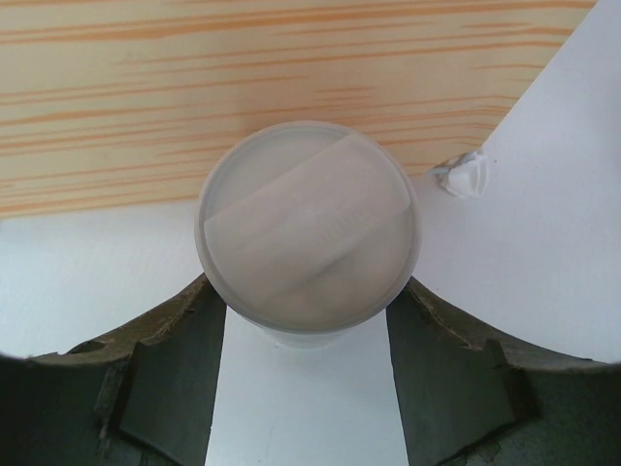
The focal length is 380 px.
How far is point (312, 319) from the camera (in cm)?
10.3
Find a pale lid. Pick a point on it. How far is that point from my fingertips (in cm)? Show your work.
Where the fingertips would meet: at (308, 275), depth ≈ 14.9 cm
Pale lid: at (309, 223), depth ≈ 10.9 cm
Forward = object depth − fingertip depth = 10.9 − 14.9 = -4.0 cm
Right of the fingertips ≈ 0.1 cm
Down from the fingertips ≈ -1.9 cm
Distance = √(forward² + right² + down²) = √((-4.0)² + 0.1² + (-1.9)²) = 4.4 cm
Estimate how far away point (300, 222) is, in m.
0.11
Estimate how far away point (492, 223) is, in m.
0.24
